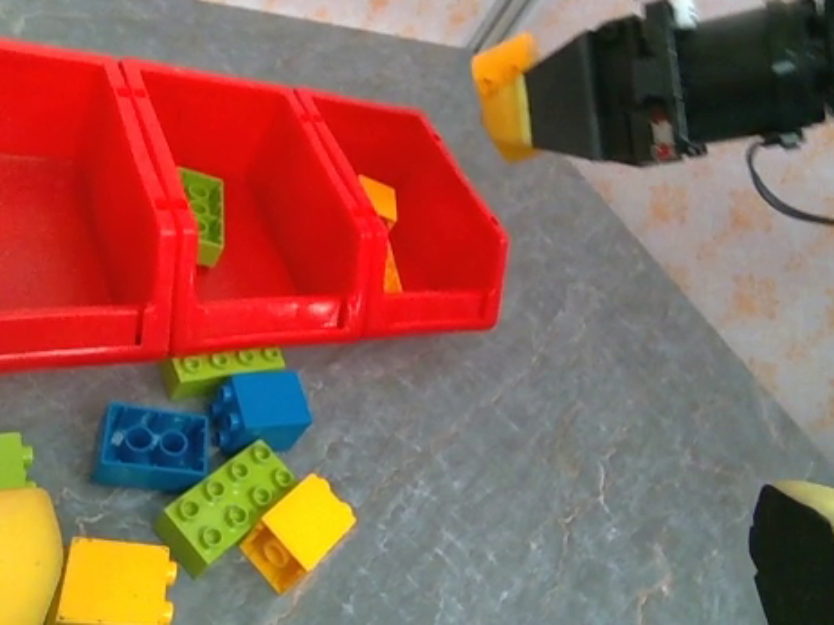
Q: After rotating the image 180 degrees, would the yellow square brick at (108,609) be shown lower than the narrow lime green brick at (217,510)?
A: no
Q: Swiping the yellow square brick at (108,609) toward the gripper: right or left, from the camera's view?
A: right
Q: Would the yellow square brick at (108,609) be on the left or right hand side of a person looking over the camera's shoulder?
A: left
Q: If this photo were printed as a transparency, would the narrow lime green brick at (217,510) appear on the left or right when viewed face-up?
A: left
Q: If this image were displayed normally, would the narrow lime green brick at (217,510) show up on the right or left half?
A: left
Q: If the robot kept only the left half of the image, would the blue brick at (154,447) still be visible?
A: yes
